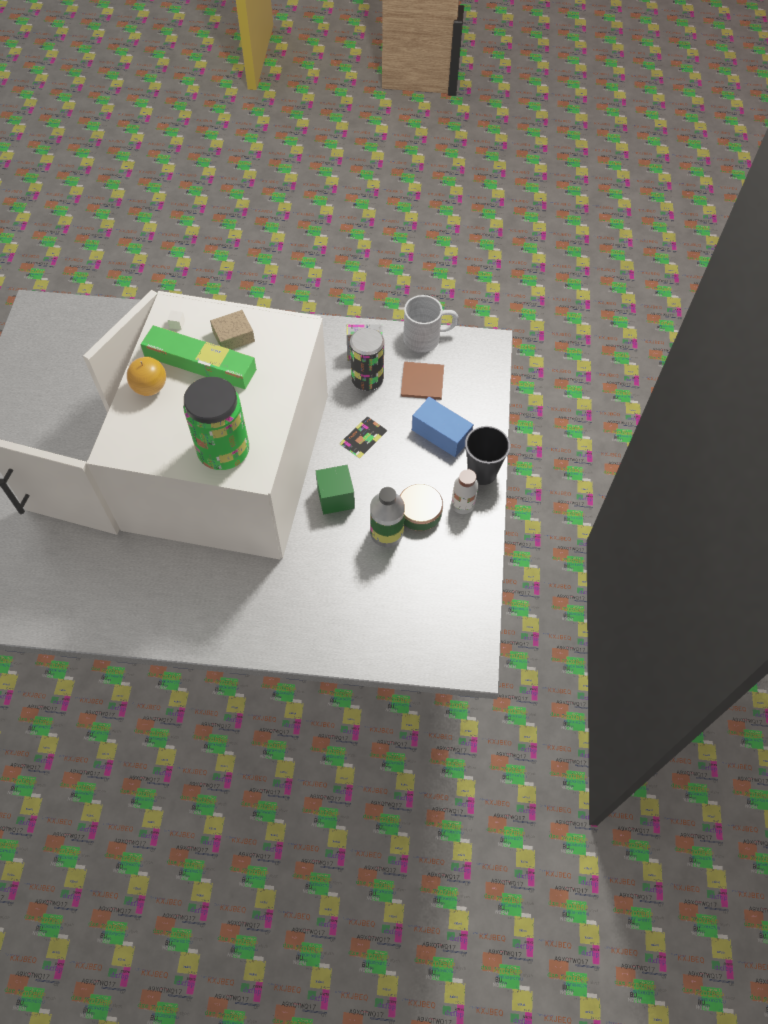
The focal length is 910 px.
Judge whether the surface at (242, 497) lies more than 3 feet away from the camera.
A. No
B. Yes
B. Yes
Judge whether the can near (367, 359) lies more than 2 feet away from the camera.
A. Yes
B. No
A. Yes
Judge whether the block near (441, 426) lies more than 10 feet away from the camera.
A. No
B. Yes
A. No
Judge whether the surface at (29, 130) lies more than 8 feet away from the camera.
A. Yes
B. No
A. Yes
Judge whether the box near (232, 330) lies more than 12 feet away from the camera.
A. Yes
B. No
B. No
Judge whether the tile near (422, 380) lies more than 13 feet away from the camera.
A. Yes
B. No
B. No
